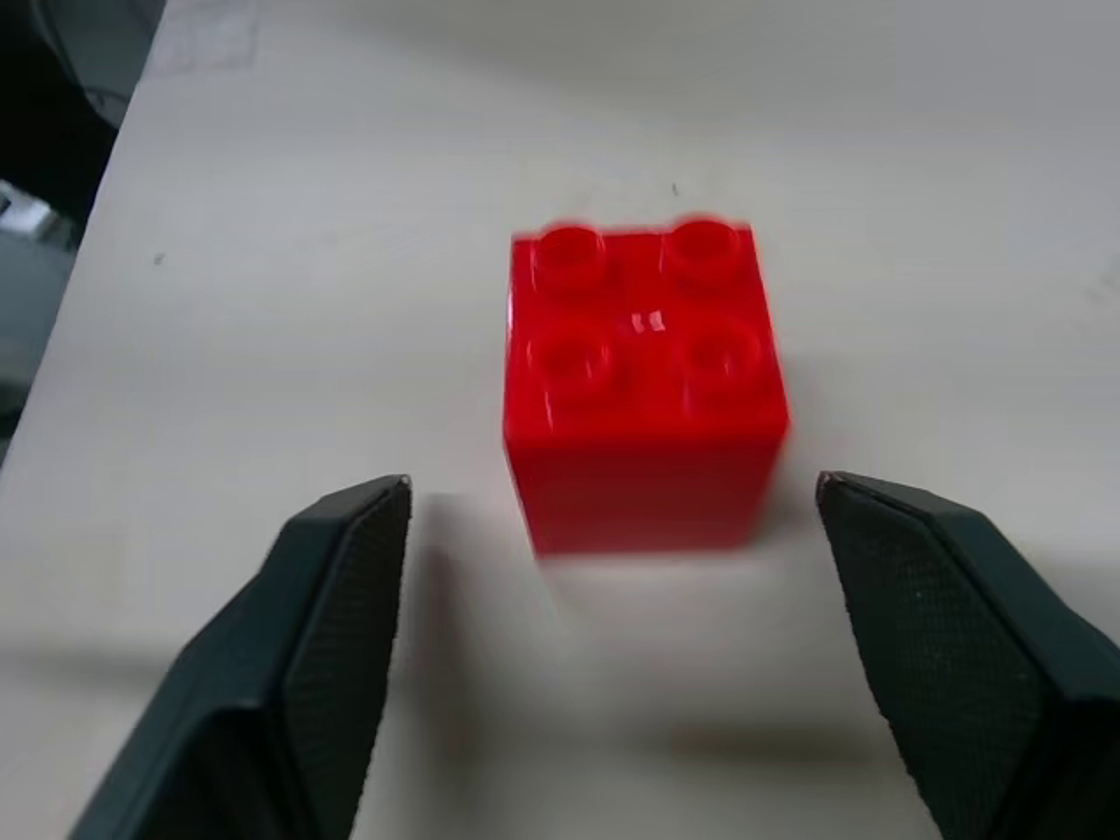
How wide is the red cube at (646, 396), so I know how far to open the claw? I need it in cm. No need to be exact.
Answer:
Approximately 3 cm.
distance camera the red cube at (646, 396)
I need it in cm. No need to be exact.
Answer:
I'd estimate 8 cm.
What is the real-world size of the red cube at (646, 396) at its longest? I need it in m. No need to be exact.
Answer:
0.05 m.
